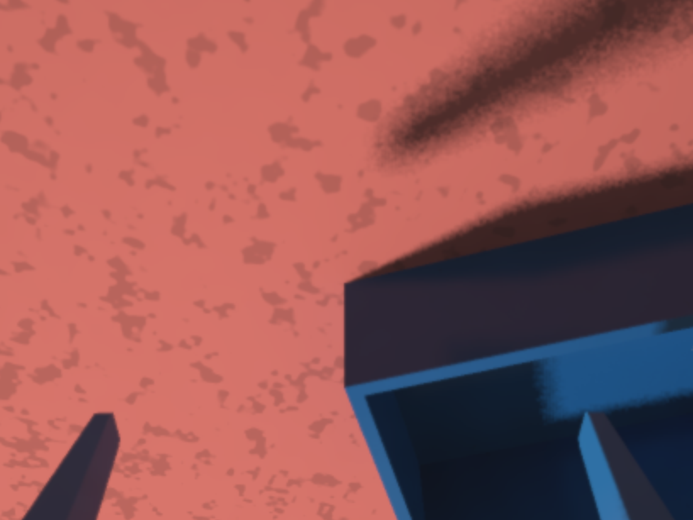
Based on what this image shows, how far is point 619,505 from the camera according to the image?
0.374 feet

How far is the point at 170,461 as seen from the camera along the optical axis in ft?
0.70

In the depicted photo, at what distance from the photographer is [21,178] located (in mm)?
161

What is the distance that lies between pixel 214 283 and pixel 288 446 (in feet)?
0.20

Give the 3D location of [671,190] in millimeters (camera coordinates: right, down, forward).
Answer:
(72, -15, 162)

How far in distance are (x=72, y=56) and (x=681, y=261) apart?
129 mm

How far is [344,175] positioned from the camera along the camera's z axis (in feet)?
0.53

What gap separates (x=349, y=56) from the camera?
0.476 ft

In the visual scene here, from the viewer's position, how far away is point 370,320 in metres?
0.16

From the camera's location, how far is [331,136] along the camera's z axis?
0.15 meters

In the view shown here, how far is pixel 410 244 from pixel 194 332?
59 millimetres

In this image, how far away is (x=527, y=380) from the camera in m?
0.19

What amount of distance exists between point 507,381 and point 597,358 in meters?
0.02

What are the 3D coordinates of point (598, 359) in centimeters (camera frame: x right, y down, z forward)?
(6.5, 2.6, 18.7)
